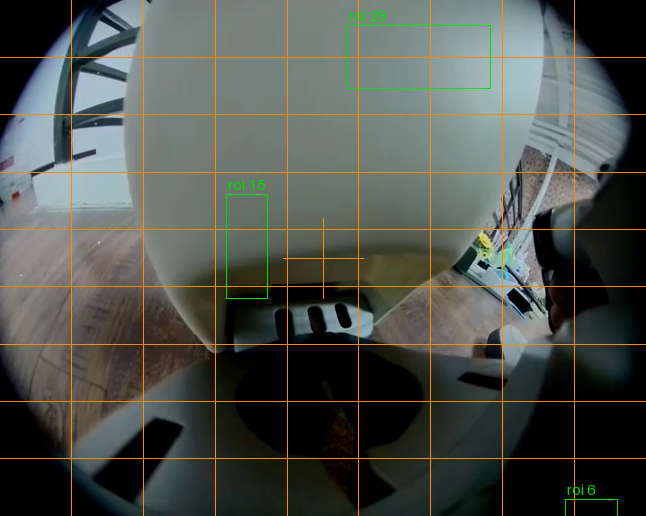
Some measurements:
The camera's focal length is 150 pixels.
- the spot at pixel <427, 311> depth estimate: 226 mm
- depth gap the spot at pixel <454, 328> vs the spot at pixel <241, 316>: 101 mm
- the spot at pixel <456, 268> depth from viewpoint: 484 mm
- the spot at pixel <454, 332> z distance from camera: 202 mm
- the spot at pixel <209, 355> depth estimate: 93 mm
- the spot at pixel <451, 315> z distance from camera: 237 mm
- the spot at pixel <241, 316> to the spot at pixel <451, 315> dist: 350 mm
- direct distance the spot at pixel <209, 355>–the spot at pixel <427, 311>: 303 mm
